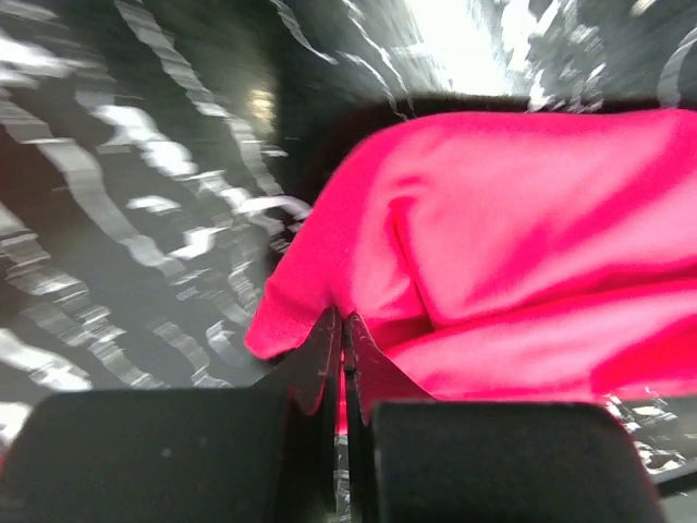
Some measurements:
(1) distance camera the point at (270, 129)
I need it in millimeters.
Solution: 135 millimeters.
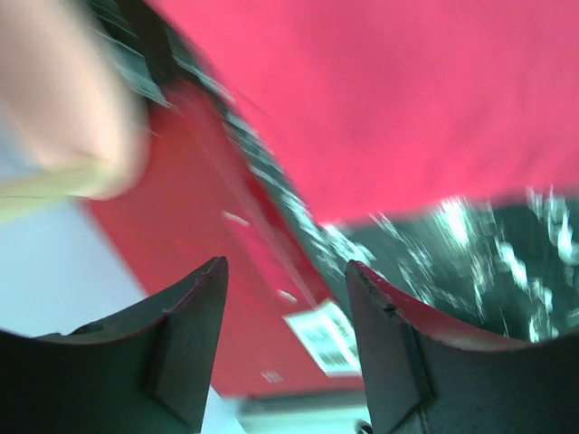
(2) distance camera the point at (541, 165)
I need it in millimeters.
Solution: 205 millimeters.
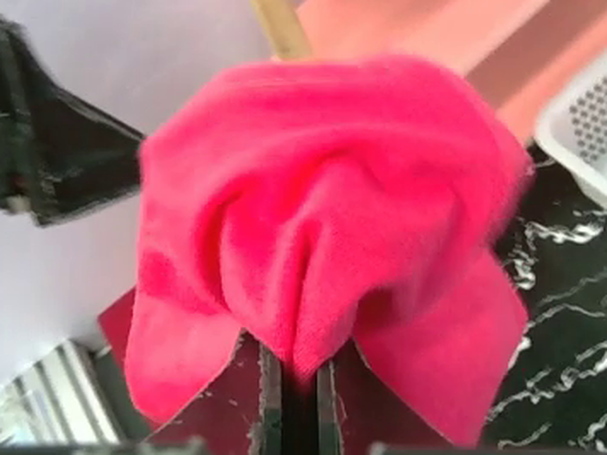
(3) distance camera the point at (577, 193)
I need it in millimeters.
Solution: 651 millimeters.
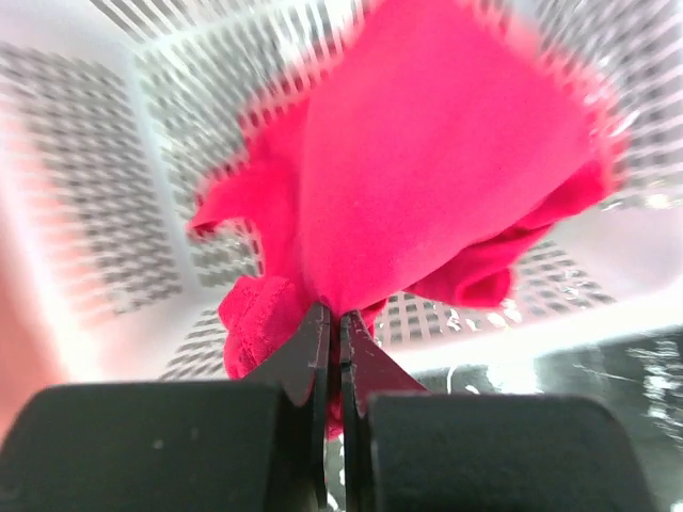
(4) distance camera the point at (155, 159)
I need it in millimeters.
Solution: 313 millimeters.
